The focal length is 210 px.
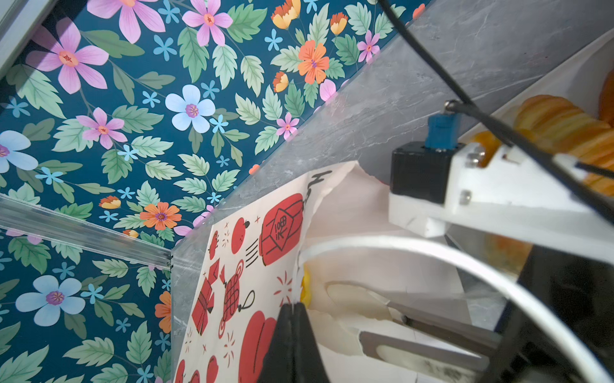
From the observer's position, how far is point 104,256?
49.6 cm

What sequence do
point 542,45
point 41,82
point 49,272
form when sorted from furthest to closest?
point 49,272 → point 41,82 → point 542,45

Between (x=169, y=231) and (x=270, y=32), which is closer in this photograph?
(x=270, y=32)

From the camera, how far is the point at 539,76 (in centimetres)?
27.9

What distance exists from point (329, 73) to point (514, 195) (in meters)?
0.47

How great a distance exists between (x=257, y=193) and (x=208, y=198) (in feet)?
0.52

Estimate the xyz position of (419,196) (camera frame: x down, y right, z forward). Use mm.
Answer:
(1, 68, 117)

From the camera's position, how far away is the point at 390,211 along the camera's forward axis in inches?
5.22

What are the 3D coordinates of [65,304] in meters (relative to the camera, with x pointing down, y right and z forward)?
(0.188, -0.418, 0.390)

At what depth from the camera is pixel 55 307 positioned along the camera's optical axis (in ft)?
1.24

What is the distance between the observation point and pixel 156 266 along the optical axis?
58.3 centimetres

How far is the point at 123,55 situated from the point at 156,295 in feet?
1.61

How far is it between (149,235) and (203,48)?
1.435 feet

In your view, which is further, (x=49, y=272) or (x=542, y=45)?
(x=49, y=272)

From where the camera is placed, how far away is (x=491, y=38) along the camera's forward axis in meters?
0.34

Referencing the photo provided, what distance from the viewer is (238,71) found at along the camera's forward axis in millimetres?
419

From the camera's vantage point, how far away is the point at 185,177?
0.50m

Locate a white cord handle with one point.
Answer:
[432, 245]
